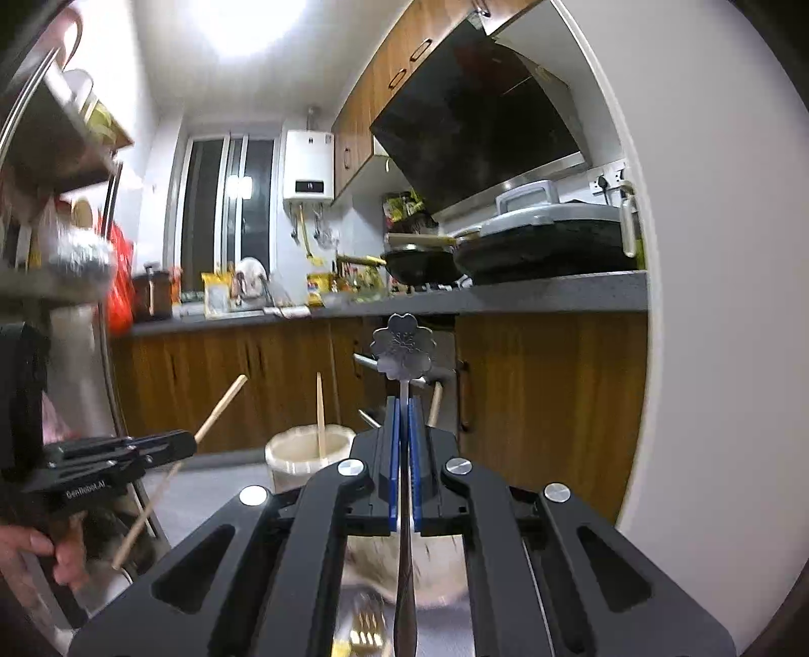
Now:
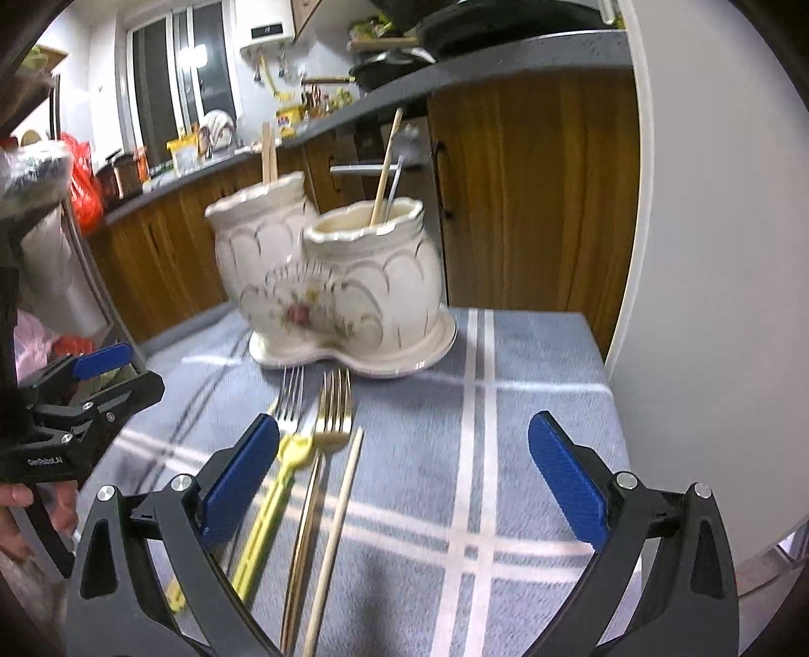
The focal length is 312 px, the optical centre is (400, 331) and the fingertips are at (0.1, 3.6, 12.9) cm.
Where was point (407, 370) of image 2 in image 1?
[431, 601]
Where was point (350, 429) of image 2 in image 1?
[382, 644]
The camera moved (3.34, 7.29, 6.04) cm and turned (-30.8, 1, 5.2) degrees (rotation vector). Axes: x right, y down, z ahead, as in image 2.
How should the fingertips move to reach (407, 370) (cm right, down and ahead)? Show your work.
Match in image 1: (431, 601)
Lens distortion: too large to triangulate
Estimated depth ≈ 21.2 cm
Right of the camera = (x - centre x) · depth / focal length = (407 - 400) · 21.2 / 312 = 0.5 cm
Down from the camera = (y - centre y) · depth / focal length = (370 - 331) · 21.2 / 312 = 2.6 cm
Offset = (right, down, depth) - fingertips = (0.5, 2.6, 21.2) - (0.1, 3.6, 12.9) = (0.4, -1.0, 8.3) cm
Would closing now pinch that exact spot? no
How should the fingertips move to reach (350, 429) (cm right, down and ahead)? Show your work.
Match in image 1: (382, 644)
Lens distortion: too large to triangulate
Estimated depth ≈ 20.2 cm
Right of the camera ≈ -3.4 cm
Down from the camera ≈ 6.6 cm
Offset = (right, down, depth) - fingertips = (-3.4, 6.6, 20.2) - (0.1, 3.6, 12.9) = (-3.5, 3.0, 7.3) cm
Would closing now pinch that exact spot? no
